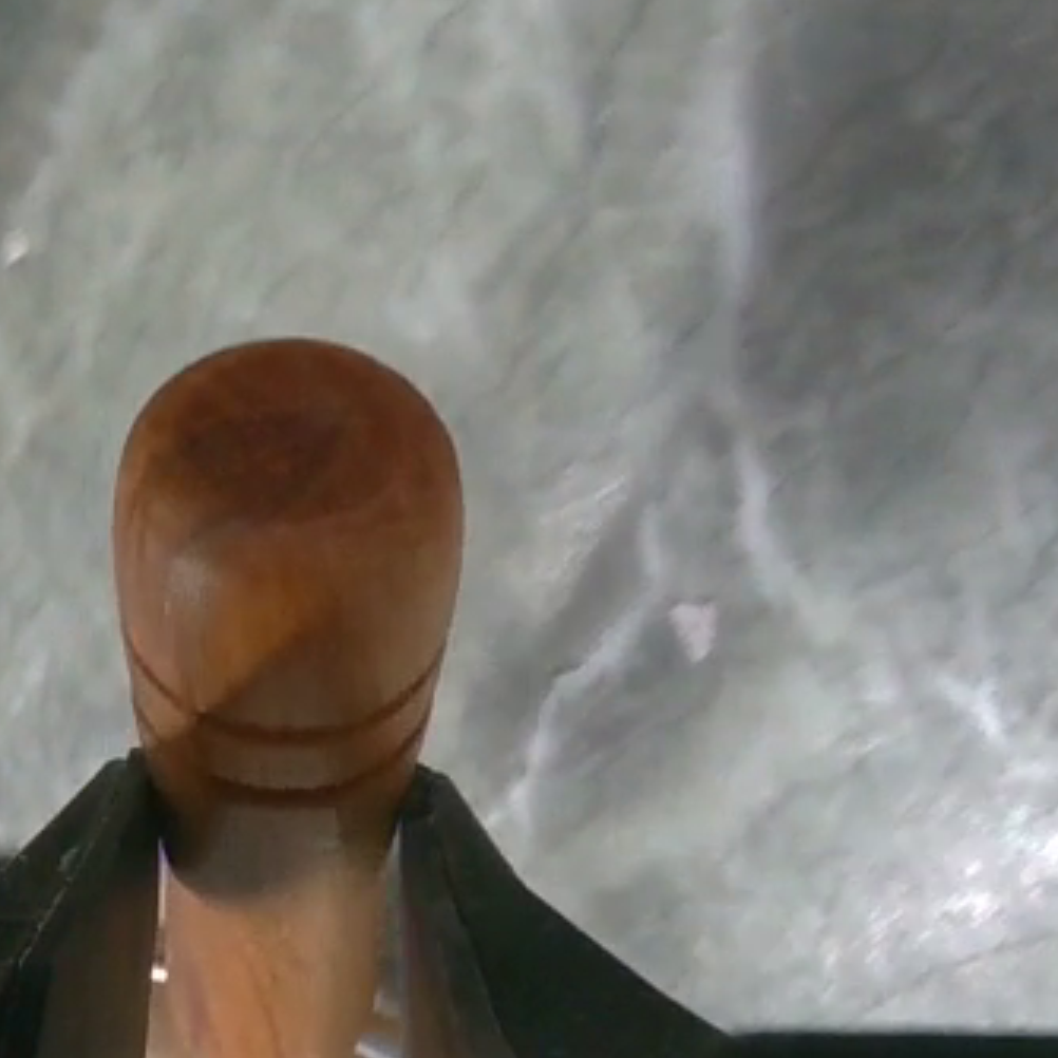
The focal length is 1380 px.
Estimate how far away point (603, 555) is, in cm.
19.0
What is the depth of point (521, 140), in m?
0.17
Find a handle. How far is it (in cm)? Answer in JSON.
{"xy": [286, 486], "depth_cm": 10.3}
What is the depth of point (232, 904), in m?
0.14
